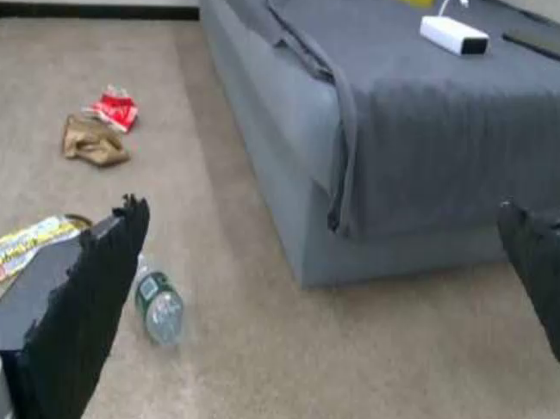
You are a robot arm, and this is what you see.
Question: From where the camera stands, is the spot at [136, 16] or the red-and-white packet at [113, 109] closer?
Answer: the red-and-white packet at [113, 109]

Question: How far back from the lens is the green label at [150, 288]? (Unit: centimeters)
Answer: 65.0 cm

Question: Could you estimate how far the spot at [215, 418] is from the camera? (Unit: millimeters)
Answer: 590 mm

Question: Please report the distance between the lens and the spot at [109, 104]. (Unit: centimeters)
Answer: 119.7 cm

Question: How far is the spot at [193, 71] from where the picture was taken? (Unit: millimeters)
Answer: 1527 mm

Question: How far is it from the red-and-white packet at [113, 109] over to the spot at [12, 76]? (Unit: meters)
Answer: 0.428 m

